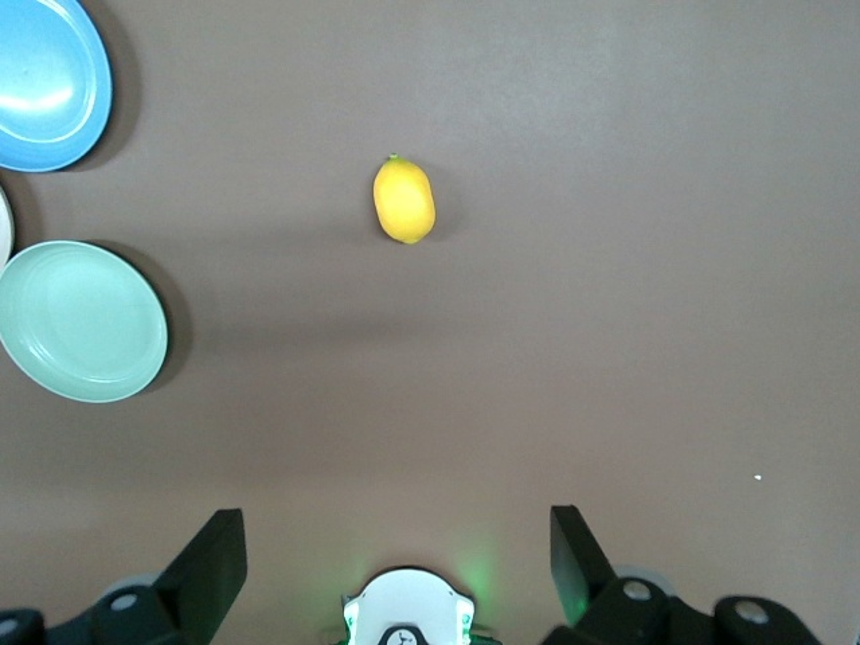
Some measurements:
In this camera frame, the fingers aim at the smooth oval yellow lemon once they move up.
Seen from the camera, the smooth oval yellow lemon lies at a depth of 512 mm.
